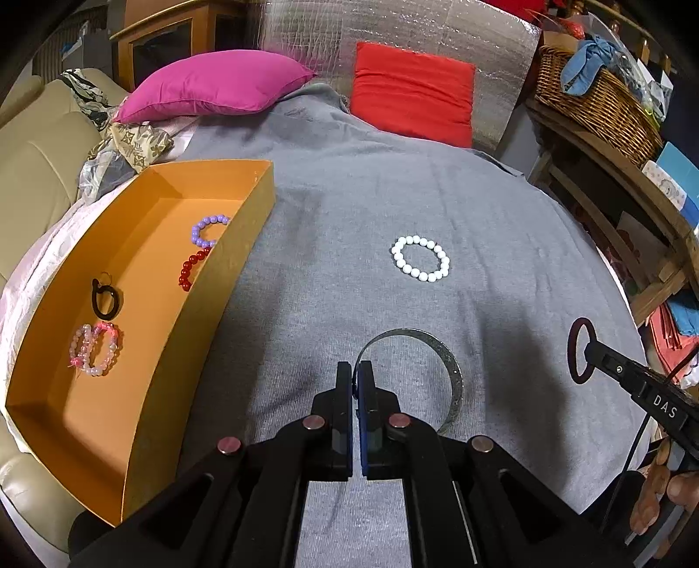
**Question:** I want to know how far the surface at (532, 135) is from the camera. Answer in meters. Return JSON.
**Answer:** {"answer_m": 0.764}

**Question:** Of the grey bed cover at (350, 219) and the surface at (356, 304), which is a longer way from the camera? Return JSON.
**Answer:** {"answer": "grey bed cover at (350, 219)"}

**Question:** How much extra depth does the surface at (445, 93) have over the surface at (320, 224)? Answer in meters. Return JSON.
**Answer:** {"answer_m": 0.311}

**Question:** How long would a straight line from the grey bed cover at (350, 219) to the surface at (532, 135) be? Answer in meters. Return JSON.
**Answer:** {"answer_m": 1.064}

